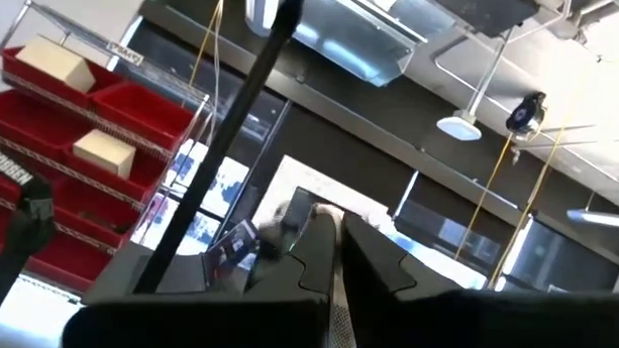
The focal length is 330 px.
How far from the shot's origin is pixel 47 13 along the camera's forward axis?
2.28 m

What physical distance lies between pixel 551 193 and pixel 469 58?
1.97 metres

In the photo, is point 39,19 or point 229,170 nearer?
point 39,19

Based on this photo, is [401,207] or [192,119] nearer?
[192,119]

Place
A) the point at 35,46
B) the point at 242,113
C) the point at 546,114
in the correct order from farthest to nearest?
the point at 546,114
the point at 35,46
the point at 242,113

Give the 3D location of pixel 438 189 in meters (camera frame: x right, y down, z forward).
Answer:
(1.403, 0.163, 3.548)

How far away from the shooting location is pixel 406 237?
11.384 ft

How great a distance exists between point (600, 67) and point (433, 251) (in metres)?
2.11

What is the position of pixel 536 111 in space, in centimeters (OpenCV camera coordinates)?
(202.4, -55.9, 288.9)

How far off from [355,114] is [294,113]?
66.3 centimetres

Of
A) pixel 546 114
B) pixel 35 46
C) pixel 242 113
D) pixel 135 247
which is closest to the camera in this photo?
pixel 242 113

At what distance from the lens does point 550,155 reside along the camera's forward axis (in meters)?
3.54

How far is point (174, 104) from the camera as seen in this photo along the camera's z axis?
8.170 ft

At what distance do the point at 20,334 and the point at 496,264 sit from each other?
4.00m

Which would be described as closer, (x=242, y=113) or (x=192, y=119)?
(x=242, y=113)

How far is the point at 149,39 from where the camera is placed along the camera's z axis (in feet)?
10.05

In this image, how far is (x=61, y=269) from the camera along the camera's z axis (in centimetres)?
205.2

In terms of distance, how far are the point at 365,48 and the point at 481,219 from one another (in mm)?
2249

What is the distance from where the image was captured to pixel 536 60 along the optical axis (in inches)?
98.49

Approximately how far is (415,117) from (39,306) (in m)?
3.55

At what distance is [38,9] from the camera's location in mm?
2242

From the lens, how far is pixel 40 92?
2188mm

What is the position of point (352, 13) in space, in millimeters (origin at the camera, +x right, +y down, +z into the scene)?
(317, -1174, 2371)
